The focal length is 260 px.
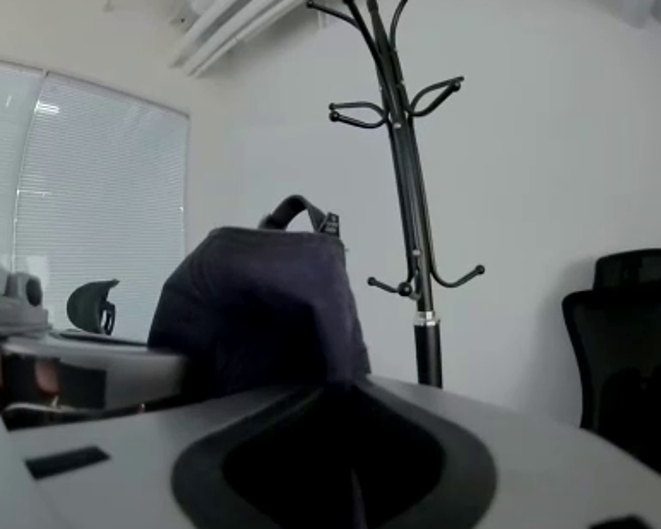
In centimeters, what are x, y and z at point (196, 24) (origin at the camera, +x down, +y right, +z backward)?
(-163.7, -94.4, -124.8)

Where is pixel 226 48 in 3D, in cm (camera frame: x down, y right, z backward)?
(-160.1, -78.8, -149.5)

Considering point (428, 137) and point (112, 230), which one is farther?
point (112, 230)

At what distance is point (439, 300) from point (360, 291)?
371mm

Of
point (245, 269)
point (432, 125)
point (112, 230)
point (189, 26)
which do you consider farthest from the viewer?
point (189, 26)

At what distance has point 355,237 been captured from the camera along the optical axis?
1.24 metres

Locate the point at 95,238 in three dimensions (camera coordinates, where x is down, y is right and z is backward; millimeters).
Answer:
(-136, -1461, -1280)

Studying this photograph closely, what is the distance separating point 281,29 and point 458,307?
2.25 metres

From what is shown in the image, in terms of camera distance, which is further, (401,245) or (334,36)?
(334,36)

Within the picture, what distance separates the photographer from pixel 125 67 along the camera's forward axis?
1.32 metres

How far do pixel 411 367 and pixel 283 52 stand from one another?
2.16m

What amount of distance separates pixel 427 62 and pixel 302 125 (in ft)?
2.54

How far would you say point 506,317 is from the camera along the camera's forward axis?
2.873 ft

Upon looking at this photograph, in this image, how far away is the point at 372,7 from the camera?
0.46 m

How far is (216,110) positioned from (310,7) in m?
1.81

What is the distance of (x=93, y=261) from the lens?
1.27 metres

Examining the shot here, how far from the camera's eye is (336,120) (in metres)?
0.44

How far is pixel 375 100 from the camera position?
113.8 centimetres

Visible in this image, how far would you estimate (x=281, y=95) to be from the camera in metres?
1.51

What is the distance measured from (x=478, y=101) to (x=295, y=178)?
3.335 feet

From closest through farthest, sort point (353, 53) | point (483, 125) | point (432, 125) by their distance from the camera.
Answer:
point (483, 125) < point (432, 125) < point (353, 53)

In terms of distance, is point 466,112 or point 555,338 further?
point 466,112

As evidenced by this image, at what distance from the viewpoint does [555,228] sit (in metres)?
0.76
